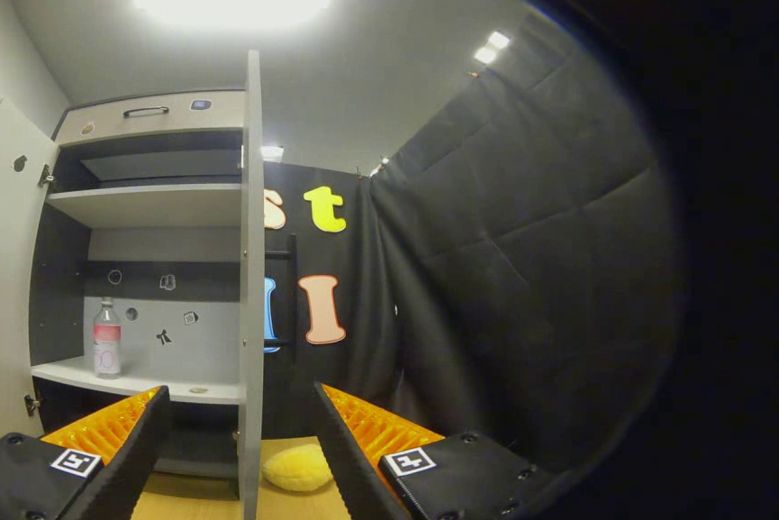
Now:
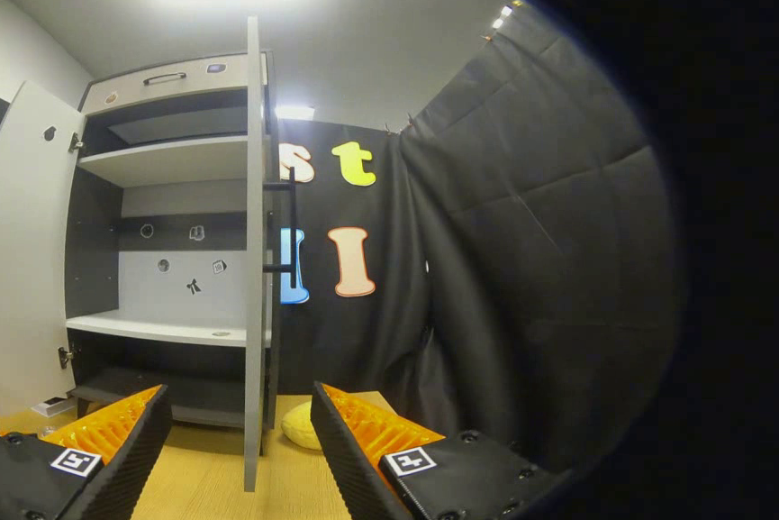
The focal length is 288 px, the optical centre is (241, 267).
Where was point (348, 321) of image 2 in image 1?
[320, 367]
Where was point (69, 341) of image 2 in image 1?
[35, 388]
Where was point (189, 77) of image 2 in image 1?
[172, 113]
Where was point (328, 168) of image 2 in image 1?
[299, 214]
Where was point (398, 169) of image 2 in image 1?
[368, 215]
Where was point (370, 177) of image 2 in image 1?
[341, 223]
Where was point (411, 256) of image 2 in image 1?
[380, 302]
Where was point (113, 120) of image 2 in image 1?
[87, 153]
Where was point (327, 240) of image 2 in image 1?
[297, 288]
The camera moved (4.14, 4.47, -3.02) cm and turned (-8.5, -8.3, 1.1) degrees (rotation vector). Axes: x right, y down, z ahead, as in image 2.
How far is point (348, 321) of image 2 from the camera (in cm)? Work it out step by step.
Same point in image 1: (320, 367)
Lens distortion: too large to triangulate
Estimated depth ~ 112.5 cm
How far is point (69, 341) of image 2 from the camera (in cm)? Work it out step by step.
Same point in image 1: (35, 388)
Lens distortion: too large to triangulate
Estimated depth ~ 71.8 cm
